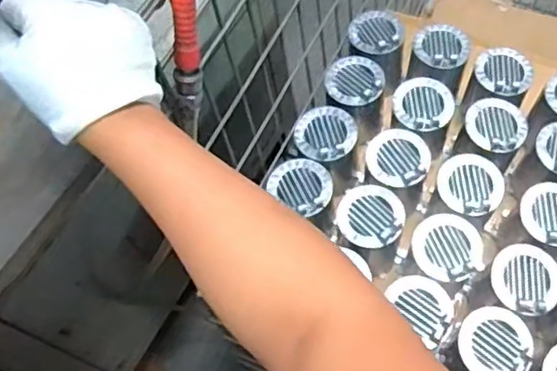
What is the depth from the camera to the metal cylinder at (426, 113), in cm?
90.8
